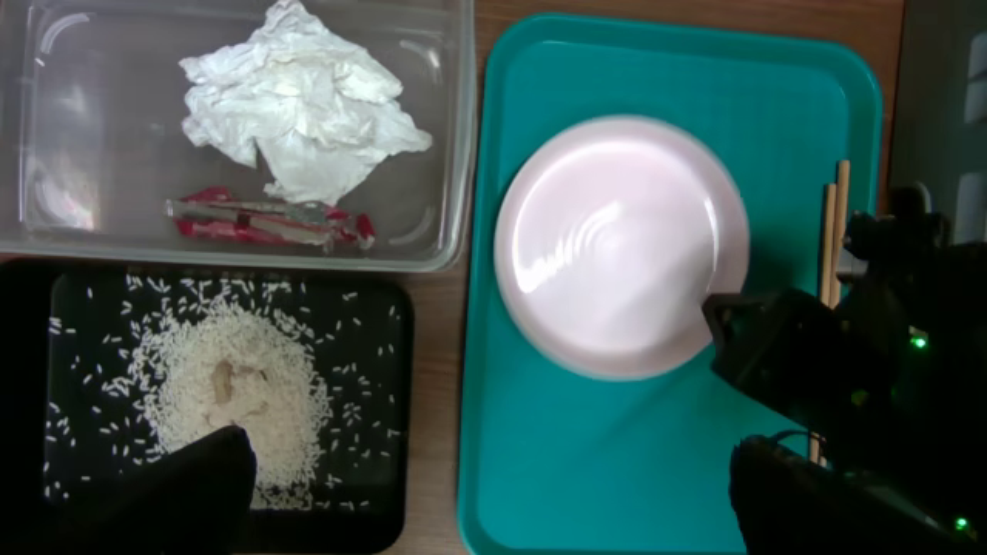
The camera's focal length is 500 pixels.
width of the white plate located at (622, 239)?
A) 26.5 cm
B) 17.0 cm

B

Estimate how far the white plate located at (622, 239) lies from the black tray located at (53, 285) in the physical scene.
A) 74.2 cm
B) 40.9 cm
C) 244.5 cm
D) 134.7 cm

B

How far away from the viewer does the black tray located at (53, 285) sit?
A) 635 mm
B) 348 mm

B

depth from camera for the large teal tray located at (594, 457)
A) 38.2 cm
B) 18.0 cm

A

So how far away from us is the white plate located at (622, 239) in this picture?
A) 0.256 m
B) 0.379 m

B

